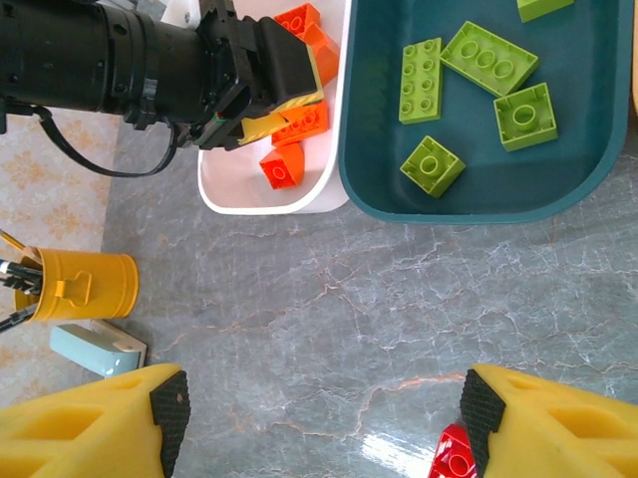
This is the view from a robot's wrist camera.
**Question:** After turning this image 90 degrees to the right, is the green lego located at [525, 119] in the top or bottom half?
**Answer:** Bottom.

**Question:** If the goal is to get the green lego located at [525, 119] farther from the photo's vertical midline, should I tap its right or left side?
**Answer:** Left.

